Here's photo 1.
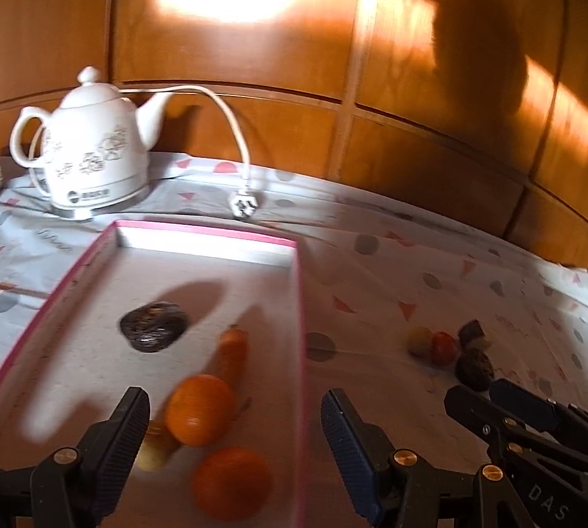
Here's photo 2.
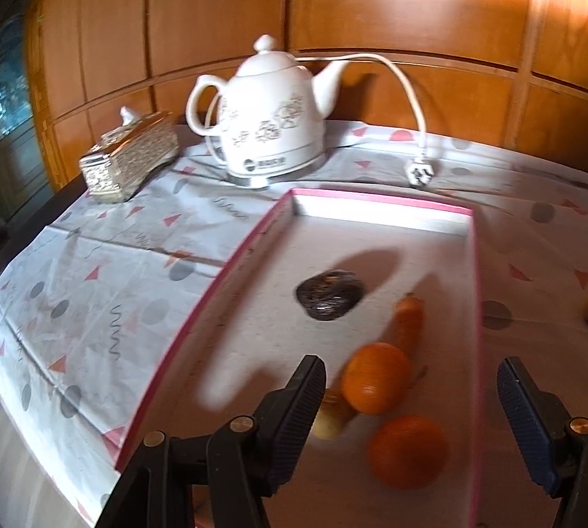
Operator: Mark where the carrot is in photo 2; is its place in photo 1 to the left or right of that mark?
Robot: left
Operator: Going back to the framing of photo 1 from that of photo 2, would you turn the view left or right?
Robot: right
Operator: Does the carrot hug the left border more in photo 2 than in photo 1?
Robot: no
